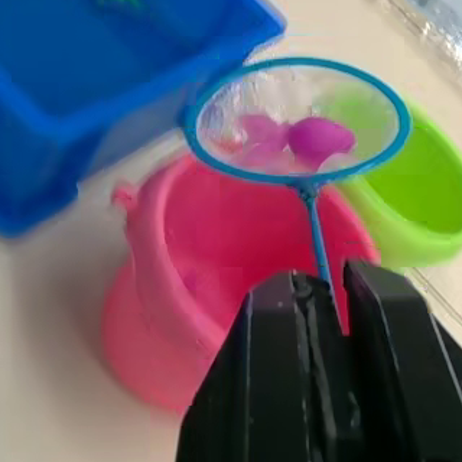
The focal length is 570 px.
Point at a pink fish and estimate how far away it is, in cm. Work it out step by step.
Position in the image: (321, 140)
Edge pixels: (295, 152), (341, 126)
Apparent size = √((341 − 295)² + (152 − 126)²) = 53 px
Actual size ≈ 1.8 cm
Depth = focal length × actual size ÷ apparent size = 570 × 1.8 ÷ 53 = 19.4 cm
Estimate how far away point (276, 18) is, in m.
0.367
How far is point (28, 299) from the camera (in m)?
0.269
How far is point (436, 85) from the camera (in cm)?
65.2
